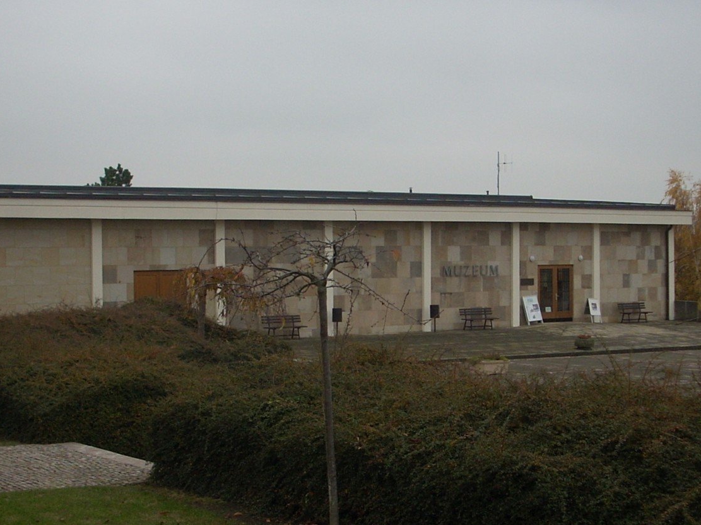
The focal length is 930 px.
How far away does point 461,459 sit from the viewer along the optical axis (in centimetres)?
764

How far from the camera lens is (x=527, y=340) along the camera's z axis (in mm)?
29218

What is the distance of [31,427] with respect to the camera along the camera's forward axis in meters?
13.6

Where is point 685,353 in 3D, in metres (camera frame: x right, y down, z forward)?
(9.86, 2.70, 27.03)

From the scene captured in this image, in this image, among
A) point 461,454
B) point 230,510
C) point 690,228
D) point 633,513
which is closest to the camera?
point 633,513

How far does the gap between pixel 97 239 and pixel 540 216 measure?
52.0 feet

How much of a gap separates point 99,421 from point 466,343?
16.6 metres

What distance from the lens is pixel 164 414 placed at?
431 inches

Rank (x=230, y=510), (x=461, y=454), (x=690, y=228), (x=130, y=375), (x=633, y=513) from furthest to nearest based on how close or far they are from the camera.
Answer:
(x=690, y=228)
(x=130, y=375)
(x=230, y=510)
(x=461, y=454)
(x=633, y=513)

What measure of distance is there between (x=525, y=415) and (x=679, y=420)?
1397 mm

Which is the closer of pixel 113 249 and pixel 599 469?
pixel 599 469

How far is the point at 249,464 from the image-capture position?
9780 mm

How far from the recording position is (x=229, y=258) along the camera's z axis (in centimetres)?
3046

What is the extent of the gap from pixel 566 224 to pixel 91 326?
20916 millimetres

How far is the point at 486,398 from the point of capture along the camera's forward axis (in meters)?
8.65

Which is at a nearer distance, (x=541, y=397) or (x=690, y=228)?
(x=541, y=397)

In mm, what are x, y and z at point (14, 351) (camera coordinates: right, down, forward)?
(-5633, 1507, 15853)

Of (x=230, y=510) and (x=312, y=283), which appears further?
(x=230, y=510)

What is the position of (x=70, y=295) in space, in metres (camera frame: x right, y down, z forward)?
(-8.37, 1.01, 28.23)

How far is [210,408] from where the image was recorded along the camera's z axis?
1048cm

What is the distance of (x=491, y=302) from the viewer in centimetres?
3400

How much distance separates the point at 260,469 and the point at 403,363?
225cm

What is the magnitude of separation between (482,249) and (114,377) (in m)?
22.1
